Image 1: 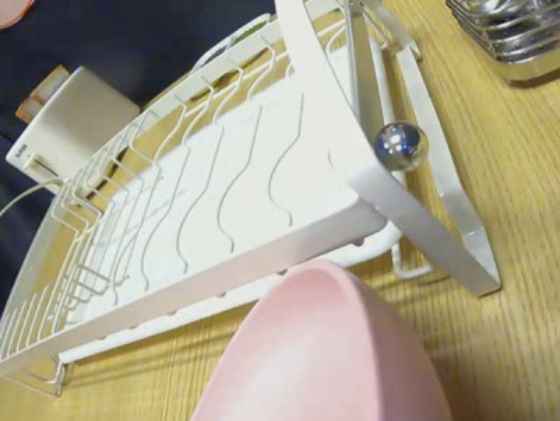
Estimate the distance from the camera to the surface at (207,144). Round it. 45 cm or so.
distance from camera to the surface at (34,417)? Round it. Close to 40 cm.
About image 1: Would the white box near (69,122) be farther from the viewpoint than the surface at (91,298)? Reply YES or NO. YES
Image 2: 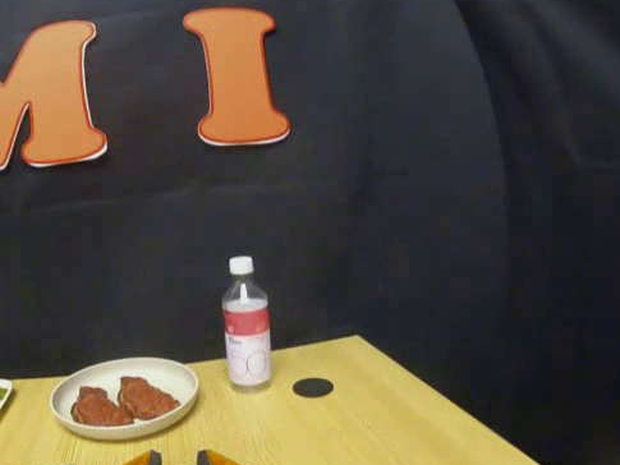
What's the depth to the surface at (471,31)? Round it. Roughly 75 cm.
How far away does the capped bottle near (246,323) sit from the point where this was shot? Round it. Roughly 48 cm.
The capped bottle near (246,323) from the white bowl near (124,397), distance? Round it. Best guess: 19 cm.
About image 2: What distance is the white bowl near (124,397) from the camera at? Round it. It's about 44 cm away.
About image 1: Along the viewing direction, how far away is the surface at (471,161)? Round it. I'd say 22 cm.
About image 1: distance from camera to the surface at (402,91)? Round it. I'd estimate 29 cm.
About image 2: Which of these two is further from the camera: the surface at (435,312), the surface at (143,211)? The surface at (435,312) is farther.
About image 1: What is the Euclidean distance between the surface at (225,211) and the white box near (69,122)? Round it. My estimate is 42 cm.
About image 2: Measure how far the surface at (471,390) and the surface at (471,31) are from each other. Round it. Just about 83 cm.
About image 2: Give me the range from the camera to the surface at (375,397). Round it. I'd say 47 cm.
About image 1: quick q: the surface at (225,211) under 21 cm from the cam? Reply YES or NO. NO
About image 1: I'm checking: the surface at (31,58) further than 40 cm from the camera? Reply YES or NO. YES
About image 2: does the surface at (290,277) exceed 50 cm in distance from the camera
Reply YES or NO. YES
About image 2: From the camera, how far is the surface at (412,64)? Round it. Depth: 74 cm.
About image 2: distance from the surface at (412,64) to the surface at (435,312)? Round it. It's about 53 cm.
